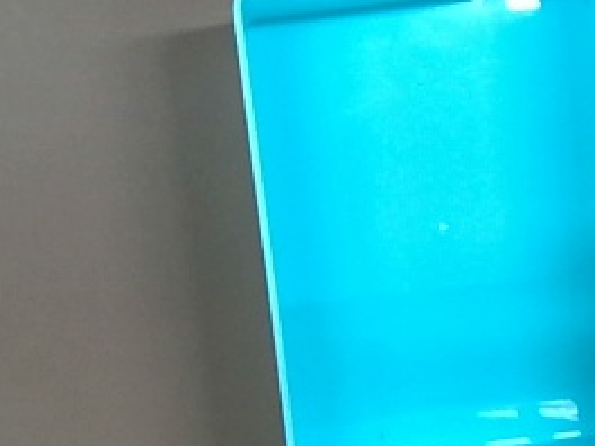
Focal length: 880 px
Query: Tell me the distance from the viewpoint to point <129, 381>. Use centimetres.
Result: 56.3 centimeters
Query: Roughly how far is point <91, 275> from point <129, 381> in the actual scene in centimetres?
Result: 7.4 centimeters
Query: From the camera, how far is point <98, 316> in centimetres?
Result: 55.6 centimeters
